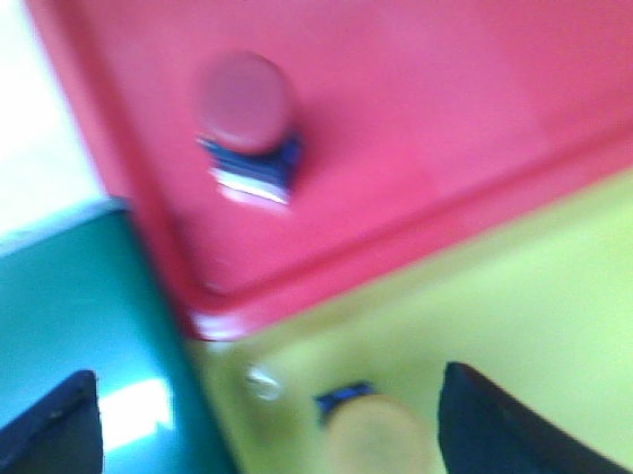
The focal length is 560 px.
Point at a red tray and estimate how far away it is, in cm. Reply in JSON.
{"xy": [456, 115], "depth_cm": 28.9}
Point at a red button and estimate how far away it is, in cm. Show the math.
Pixel: (246, 96)
Endpoints: (246, 52), (246, 154)
Apparent span = 154 - 52 = 102 px
Physical span: about 3.9 cm
Distance = focal length * physical span / apparent span = 560 * 3.9 / 102 = 21.4 cm
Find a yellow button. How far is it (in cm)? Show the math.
Pixel: (378, 442)
Endpoints: (329, 454), (428, 449)
Apparent span = sqrt((428 - 329)^2 + (454 - 449)^2) = 99 px
Physical span: about 3.5 cm
Distance = focal length * physical span / apparent span = 560 * 3.5 / 99 = 19.8 cm
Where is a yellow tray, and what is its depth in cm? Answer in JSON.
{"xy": [528, 304], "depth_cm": 27.2}
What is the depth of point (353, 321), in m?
0.27
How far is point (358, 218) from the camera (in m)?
0.28
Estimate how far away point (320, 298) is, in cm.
24.7
